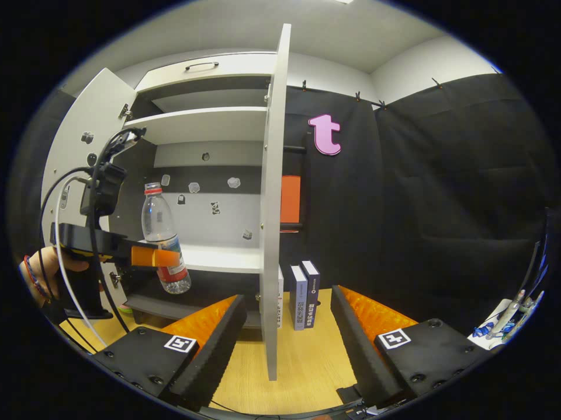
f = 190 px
what is distance of the point at (189, 253) to the camera
52.8 cm.
is the point at (245, 206) closer than 60 cm to the camera
Yes or no?
No.
Is the point at (218, 121) farther from the camera than the point at (181, 331), or is it the other way around?
The point at (218, 121).
